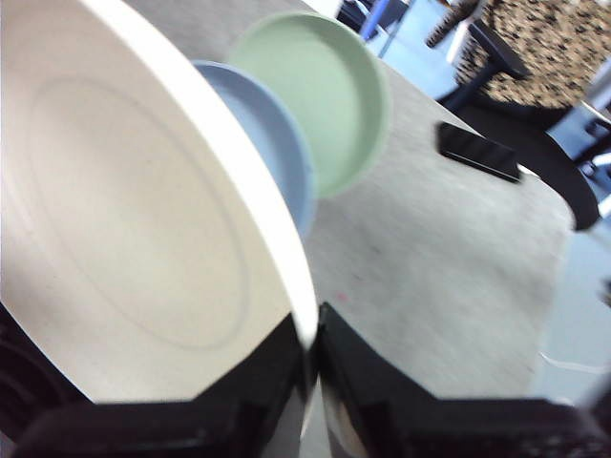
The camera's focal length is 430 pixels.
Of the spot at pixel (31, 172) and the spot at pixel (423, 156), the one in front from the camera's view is the spot at pixel (31, 172).
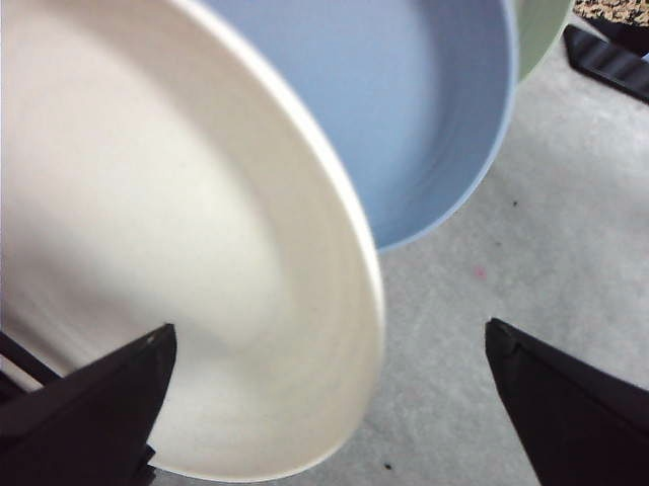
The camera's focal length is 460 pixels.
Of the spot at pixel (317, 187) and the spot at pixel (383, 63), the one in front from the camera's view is the spot at pixel (317, 187).
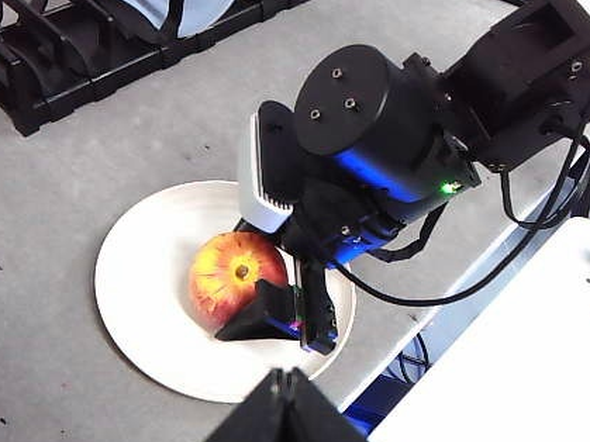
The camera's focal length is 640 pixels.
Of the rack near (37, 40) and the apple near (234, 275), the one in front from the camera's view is the apple.
